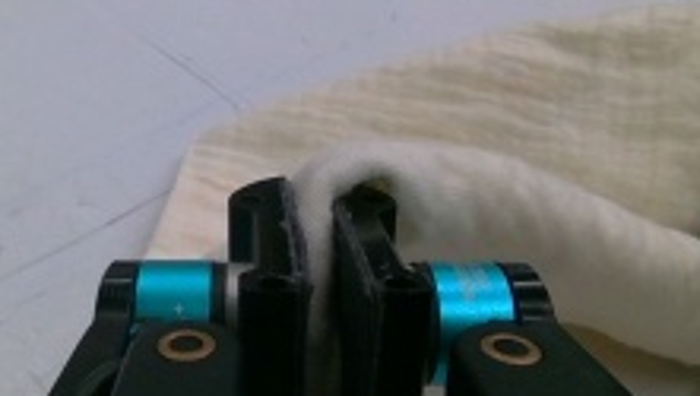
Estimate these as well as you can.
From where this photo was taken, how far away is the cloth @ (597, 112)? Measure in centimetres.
~22.7 cm.
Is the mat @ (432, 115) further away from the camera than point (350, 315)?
Yes.
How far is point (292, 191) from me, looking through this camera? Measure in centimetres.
~10.9 cm.
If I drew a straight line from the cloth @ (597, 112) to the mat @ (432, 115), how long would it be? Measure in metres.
~0.050 m.
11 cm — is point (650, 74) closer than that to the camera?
No.
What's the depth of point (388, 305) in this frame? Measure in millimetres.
~79 mm.
